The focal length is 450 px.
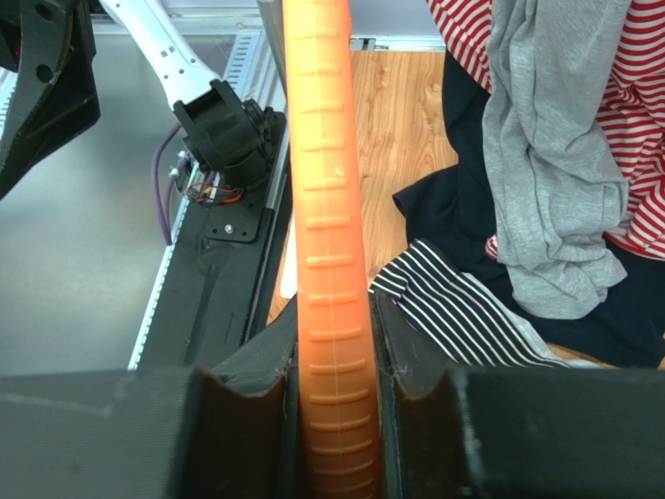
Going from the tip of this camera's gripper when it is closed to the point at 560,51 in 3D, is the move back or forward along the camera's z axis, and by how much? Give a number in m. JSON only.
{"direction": "forward", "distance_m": 0.181}

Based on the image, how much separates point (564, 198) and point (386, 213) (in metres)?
0.20

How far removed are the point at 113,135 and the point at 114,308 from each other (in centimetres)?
27.6

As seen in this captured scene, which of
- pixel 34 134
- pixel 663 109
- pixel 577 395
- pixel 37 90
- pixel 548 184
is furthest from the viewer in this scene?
pixel 548 184

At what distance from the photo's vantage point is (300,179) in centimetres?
8.8

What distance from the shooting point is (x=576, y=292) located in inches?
17.83

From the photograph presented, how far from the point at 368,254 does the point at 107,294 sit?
1.096 ft

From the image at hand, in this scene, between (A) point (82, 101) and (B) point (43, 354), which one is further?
(B) point (43, 354)

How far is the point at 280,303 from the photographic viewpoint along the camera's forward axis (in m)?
0.53

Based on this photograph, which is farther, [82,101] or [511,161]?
[511,161]

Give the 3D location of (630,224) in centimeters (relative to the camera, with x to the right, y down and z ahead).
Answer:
(32.1, -2.7, 46.7)

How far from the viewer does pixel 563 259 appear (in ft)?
1.50

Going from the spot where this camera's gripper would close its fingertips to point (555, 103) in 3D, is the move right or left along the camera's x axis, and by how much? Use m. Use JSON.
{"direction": "right", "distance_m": 0.195}

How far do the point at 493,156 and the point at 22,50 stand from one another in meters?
0.41

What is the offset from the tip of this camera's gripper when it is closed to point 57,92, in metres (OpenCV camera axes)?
(-0.162, -0.107, 0.110)

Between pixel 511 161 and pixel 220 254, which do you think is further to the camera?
pixel 220 254

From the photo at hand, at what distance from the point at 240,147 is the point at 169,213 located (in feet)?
0.58

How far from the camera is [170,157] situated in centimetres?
64.5

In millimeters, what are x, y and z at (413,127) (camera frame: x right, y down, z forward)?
(110, -165, 600)

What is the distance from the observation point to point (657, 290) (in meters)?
0.46

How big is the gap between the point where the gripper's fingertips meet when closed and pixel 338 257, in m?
0.07

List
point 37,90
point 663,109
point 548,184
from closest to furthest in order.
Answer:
point 37,90 → point 663,109 → point 548,184

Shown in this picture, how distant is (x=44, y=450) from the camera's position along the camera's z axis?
0.107 feet

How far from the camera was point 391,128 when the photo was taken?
60.5 cm

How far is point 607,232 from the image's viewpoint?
1.591 feet

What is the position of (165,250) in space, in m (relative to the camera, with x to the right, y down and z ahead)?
(-0.217, 0.001, 0.587)

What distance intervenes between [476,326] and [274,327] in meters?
0.40
